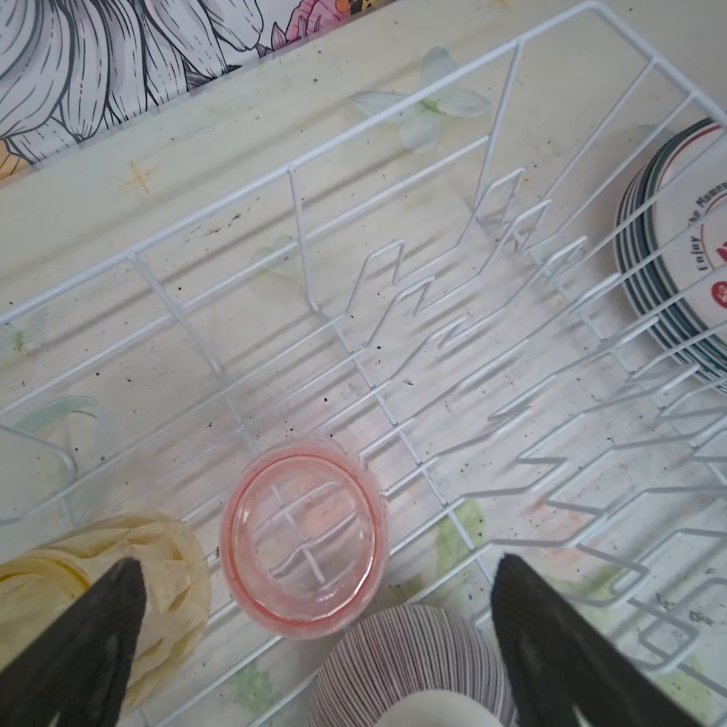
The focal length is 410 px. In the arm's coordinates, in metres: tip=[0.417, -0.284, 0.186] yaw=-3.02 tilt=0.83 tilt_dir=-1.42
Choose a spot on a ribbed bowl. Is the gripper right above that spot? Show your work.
Ribbed bowl: pixel (409, 649)
Spot straight below the gripper: (325, 542)
Error right in the picture ≈ 0.039 m
Error up in the picture ≈ -0.040 m
Picture right, in the arm's axes = (cos(yaw), sin(yaw)) = (cos(-3.02), sin(-3.02)) = (-0.993, -0.121)
Picture up, in the arm's axes = (-sin(yaw), cos(yaw)) = (0.121, -0.993)
Move = error right × picture right + error up × picture up = 0.039 × (-0.993, -0.121) + (-0.040) × (0.121, -0.993) = (-0.044, 0.035) m
Target = tip + move = (0.417, -0.284) + (-0.044, 0.035) = (0.373, -0.249) m
Length of the move = √((-0.044)² + 0.035²) = 0.056 m
Lined up (within 0.02 m)? 0.056 ≥ 0.02, so no
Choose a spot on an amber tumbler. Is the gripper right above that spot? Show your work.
Amber tumbler: pixel (6, 617)
Spot straight below the gripper: (325, 542)
Error right in the picture ≈ -0.110 m
Error up in the picture ≈ -0.017 m
Picture right, in the arm's axes = (cos(yaw), sin(yaw)) = (cos(-3.02), sin(-3.02)) = (-0.993, -0.121)
Picture up, in the arm's axes = (-sin(yaw), cos(yaw)) = (0.121, -0.993)
Move = error right × picture right + error up × picture up = -0.110 × (-0.993, -0.121) + (-0.017) × (0.121, -0.993) = (0.107, 0.030) m
Target = tip + move = (0.417, -0.284) + (0.107, 0.030) = (0.524, -0.254) m
Length of the move = √(0.107² + 0.030²) = 0.111 m
Lined up (within 0.02 m)? 0.111 ≥ 0.02, so no
